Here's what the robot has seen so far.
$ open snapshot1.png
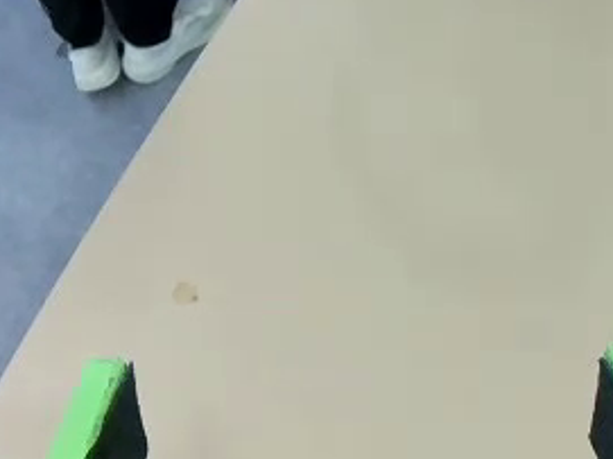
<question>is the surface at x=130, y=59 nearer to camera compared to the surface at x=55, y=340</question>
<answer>nope</answer>
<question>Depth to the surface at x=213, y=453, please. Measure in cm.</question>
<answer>56.3 centimeters</answer>
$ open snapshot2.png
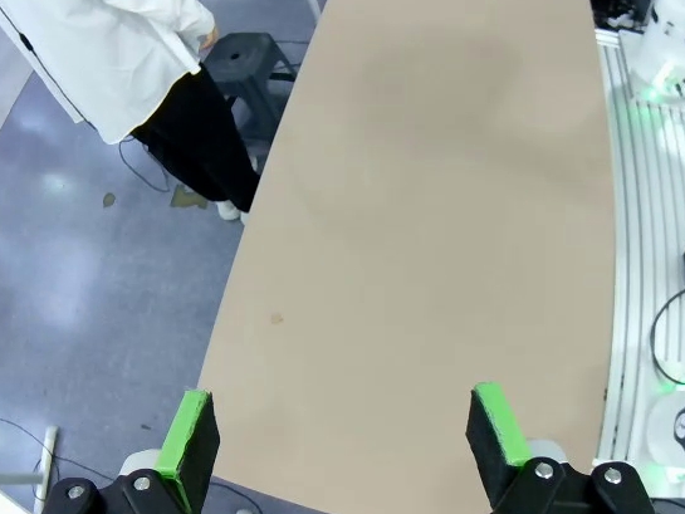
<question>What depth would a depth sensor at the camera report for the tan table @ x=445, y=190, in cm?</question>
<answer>71.1 centimeters</answer>
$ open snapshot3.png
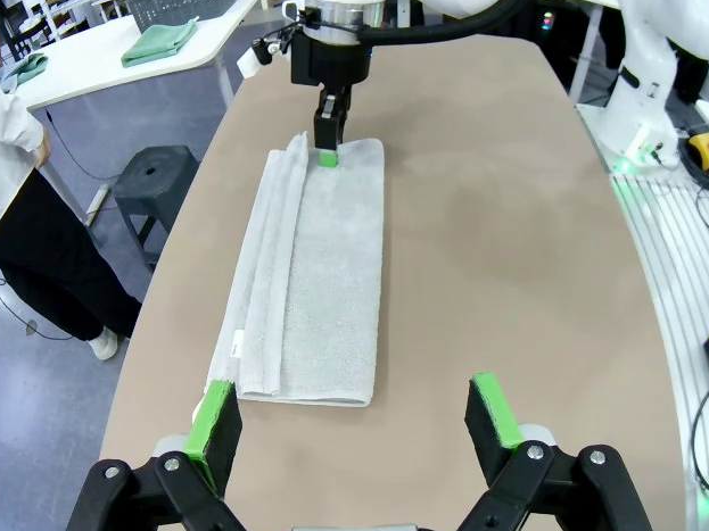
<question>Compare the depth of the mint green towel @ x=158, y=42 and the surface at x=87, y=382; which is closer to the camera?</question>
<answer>the mint green towel @ x=158, y=42</answer>
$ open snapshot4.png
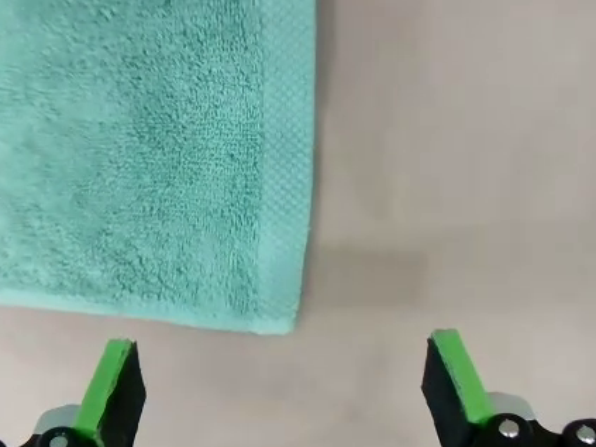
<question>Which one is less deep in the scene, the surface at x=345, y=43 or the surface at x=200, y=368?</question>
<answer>the surface at x=345, y=43</answer>
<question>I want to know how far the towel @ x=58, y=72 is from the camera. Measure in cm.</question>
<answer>16.0 centimeters</answer>
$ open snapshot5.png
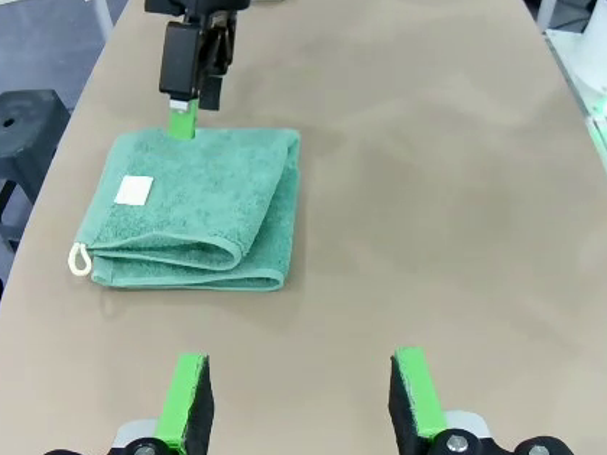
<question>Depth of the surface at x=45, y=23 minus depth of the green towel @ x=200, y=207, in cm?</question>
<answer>190.6 centimeters</answer>
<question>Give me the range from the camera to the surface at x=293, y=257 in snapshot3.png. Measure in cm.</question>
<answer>46.2 centimeters</answer>
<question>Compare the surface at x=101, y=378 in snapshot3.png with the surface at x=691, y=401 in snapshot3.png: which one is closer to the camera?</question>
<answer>the surface at x=691, y=401 in snapshot3.png</answer>
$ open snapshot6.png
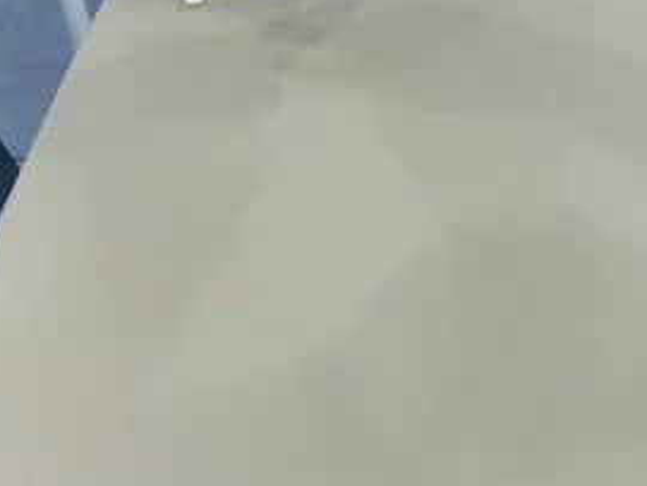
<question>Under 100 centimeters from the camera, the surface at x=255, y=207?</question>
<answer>yep</answer>
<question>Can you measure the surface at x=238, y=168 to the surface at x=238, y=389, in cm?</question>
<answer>17.5 centimeters</answer>
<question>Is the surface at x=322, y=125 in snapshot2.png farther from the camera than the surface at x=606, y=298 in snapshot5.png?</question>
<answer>yep</answer>
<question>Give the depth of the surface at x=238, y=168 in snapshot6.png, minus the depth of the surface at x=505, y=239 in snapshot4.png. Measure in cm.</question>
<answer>40.3 centimeters</answer>
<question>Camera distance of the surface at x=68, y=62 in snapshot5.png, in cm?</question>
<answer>212.5 centimeters</answer>
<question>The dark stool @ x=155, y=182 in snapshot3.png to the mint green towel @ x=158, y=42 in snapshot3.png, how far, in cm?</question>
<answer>54.1 centimeters</answer>
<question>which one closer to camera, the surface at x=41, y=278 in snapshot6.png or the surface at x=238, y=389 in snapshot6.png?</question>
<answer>the surface at x=238, y=389 in snapshot6.png</answer>
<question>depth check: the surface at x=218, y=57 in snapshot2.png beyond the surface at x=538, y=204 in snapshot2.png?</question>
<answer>yep</answer>
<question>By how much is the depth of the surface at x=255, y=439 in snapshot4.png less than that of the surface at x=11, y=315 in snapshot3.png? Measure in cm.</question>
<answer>128.8 centimeters</answer>
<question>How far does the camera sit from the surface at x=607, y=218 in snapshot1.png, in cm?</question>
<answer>58.7 centimeters</answer>
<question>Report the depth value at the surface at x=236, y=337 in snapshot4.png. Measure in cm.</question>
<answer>19.3 centimeters</answer>
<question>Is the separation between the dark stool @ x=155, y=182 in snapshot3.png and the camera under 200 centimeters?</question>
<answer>yep</answer>
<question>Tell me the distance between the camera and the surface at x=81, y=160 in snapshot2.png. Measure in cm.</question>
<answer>221.0 centimeters</answer>
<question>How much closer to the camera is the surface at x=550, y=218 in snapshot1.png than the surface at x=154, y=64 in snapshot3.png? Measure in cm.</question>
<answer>24.5 centimeters</answer>
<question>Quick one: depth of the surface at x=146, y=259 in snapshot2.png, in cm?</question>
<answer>187.0 centimeters</answer>
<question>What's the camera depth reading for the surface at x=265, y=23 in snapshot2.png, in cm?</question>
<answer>228.2 centimeters</answer>
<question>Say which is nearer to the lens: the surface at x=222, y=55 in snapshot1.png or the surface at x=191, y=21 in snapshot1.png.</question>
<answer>the surface at x=222, y=55 in snapshot1.png</answer>
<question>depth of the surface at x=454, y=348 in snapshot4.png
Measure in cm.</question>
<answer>12.4 centimeters</answer>
